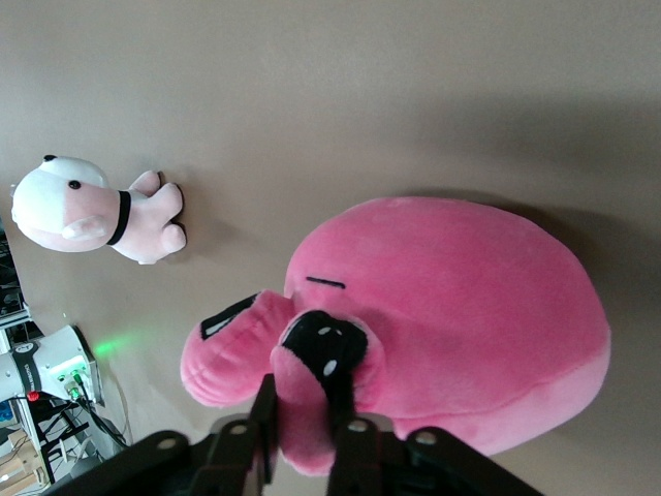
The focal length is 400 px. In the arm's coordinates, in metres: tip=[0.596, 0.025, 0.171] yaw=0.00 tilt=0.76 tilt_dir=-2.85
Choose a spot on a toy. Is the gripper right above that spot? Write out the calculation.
Toy: at (462, 317)
Spot straight below the gripper: (476, 275)
Error right in the picture ≈ 0.034 m, ignoring height (the point only appears left of the landing spot because of the viewpoint)
Error up in the picture ≈ 0.019 m, ignoring height (the point only appears below the landing spot because of the viewpoint)
Picture right, in the arm's axes = (cos(yaw), sin(yaw)) = (cos(0.00), sin(0.00)) = (1.000, 0.000)
Picture up, in the arm's axes = (-sin(yaw), cos(yaw)) = (0.000, 1.000)
Move = error right × picture right + error up × picture up = 0.034 × (1.000, 0.000) + 0.019 × (0.000, 1.000) = (0.034, 0.019) m
Target = tip + move = (0.596, 0.025) + (0.034, 0.019) = (0.630, 0.044) m
Distance to move = √(0.034² + 0.019²) = 0.039 m
Lined up (within 0.02 m)? 0.039 ≥ 0.02, so no
